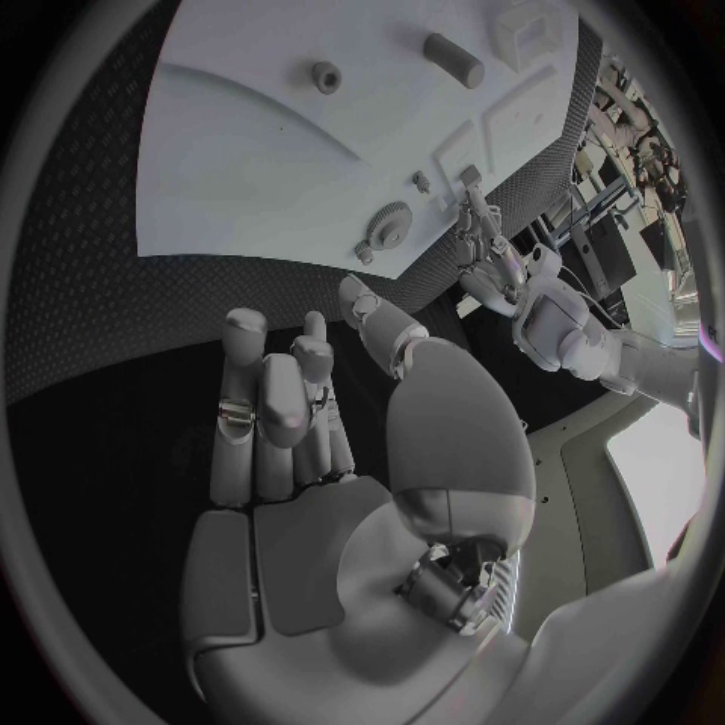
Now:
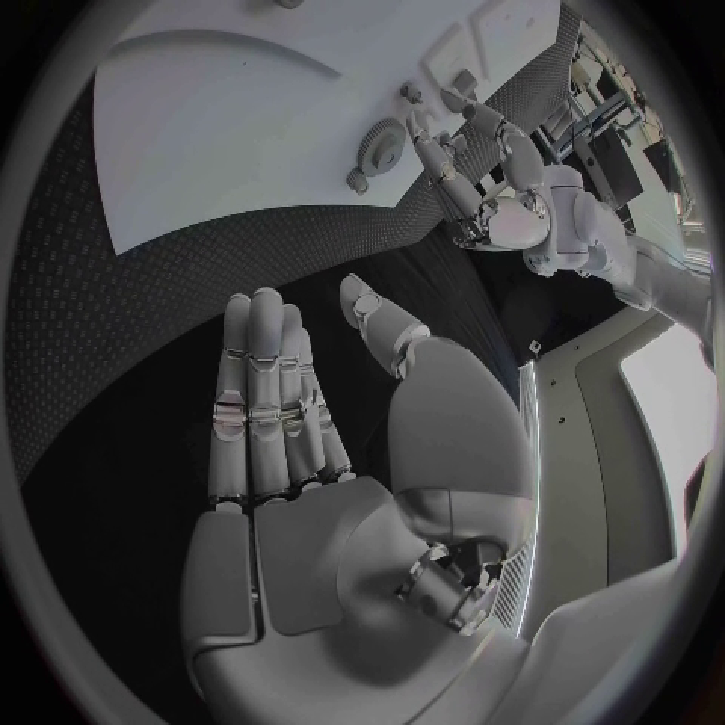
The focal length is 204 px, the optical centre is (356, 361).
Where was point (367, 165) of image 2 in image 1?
[375, 240]
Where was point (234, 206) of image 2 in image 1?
[252, 249]
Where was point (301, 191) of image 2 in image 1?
[312, 250]
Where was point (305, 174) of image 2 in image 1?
[318, 237]
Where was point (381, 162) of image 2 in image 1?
[387, 240]
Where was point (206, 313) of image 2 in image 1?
[207, 335]
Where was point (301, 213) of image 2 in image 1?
[309, 270]
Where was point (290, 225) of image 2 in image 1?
[298, 278]
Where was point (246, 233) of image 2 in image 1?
[258, 275]
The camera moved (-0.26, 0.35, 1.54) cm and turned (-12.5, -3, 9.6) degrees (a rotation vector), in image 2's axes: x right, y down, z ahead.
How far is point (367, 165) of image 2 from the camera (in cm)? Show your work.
In image 1: (375, 240)
Lens distortion: too large to triangulate
Depth ≈ 17.6 cm
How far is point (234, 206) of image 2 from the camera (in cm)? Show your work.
In image 1: (252, 249)
Lens distortion: too large to triangulate
Depth ≈ 12.9 cm
